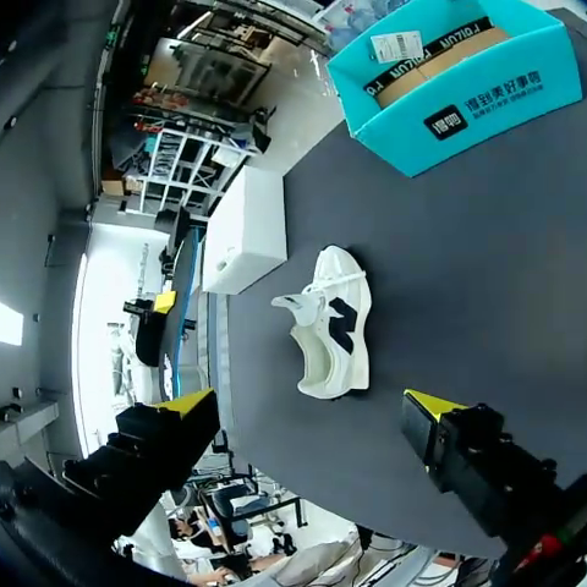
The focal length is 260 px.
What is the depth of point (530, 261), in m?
0.245
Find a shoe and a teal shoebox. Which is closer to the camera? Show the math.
Shoe: at (332, 308), depth ~ 44.3 cm
Teal shoebox: at (434, 115), depth ~ 25.7 cm
Compare the depths: 25.7 < 44.3
Closer to the camera: teal shoebox
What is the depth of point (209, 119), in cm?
255.0
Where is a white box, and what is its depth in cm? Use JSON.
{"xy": [247, 231], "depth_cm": 63.7}
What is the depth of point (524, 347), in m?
0.245
